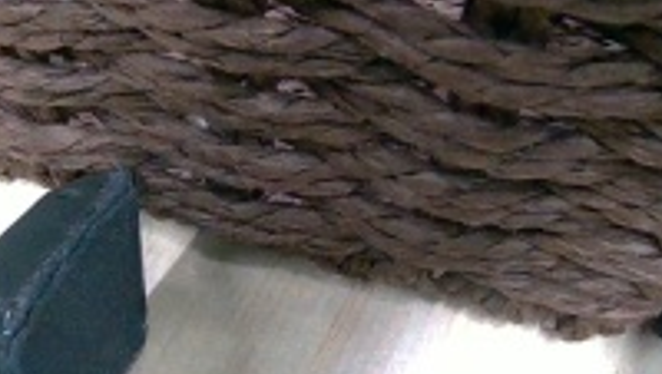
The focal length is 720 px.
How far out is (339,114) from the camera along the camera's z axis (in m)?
0.07

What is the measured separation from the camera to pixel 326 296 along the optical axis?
0.353ft

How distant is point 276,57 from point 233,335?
4.7cm

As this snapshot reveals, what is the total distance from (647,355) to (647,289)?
0.060 ft

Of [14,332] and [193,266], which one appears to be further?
[193,266]

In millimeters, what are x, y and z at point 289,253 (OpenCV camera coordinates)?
(-6, 9, 102)

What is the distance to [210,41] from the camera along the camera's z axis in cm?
7.0

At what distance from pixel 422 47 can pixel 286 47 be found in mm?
13

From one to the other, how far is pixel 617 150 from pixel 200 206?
53 millimetres

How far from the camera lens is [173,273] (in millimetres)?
100

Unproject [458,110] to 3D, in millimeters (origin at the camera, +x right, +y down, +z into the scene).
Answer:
(12, -7, 68)

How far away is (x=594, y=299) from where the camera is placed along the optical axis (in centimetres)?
8.5

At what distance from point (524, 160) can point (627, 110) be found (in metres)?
0.01

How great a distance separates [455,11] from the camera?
6.0 cm

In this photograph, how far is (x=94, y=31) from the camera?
0.244 ft

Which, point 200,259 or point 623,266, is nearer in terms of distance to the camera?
point 623,266

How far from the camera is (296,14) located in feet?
0.22

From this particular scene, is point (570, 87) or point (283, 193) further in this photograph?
point (283, 193)

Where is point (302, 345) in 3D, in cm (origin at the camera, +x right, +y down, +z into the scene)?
(-0.4, 2.3, 10.7)

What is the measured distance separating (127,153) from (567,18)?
56 millimetres

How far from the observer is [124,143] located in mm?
89
